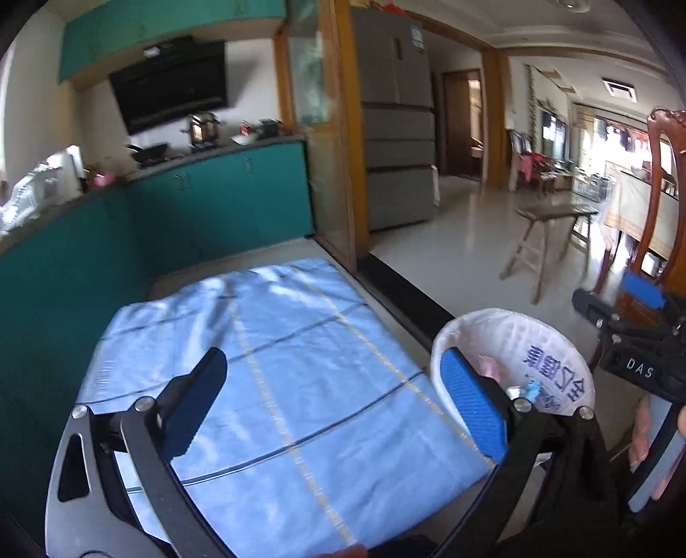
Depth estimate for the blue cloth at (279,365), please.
34.3 cm from the camera.
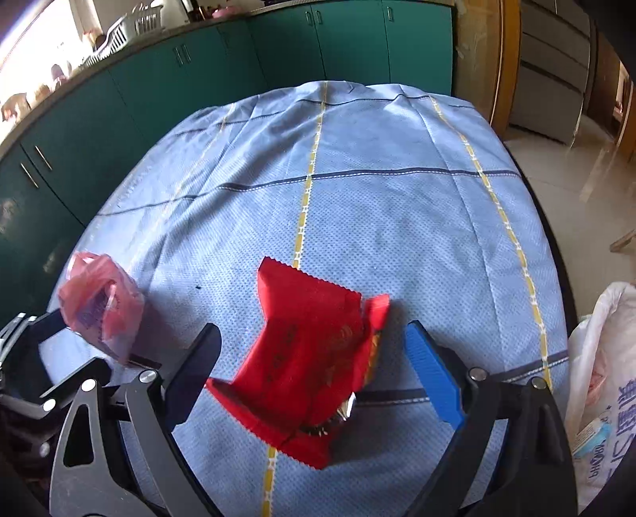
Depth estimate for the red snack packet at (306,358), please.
10.1 cm from the camera.
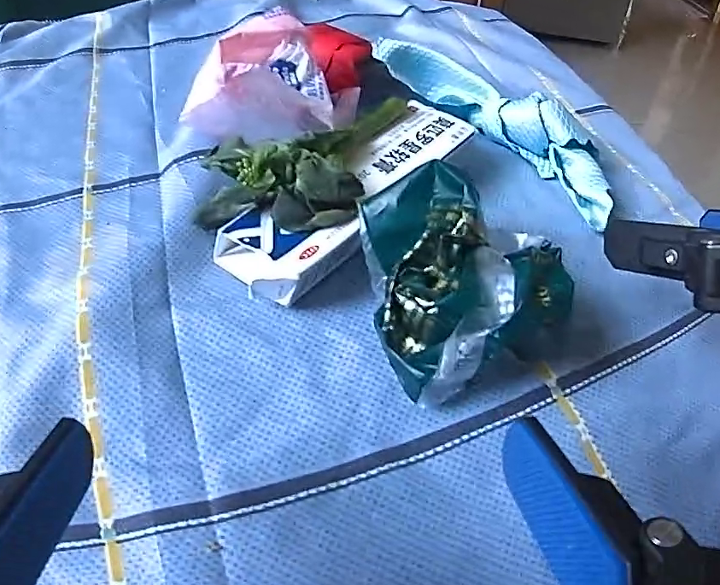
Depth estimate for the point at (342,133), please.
21.6 cm from the camera.
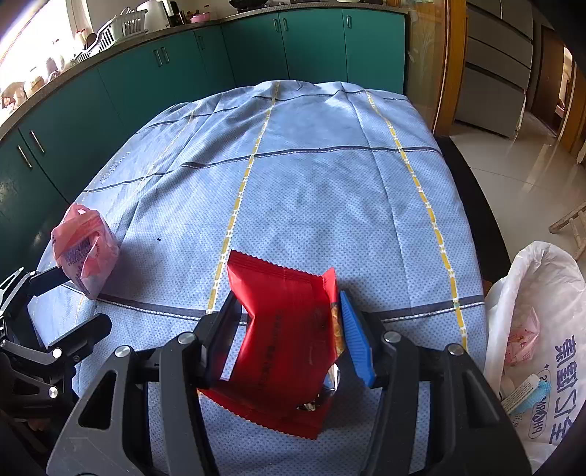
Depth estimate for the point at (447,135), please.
104.6 cm from the camera.
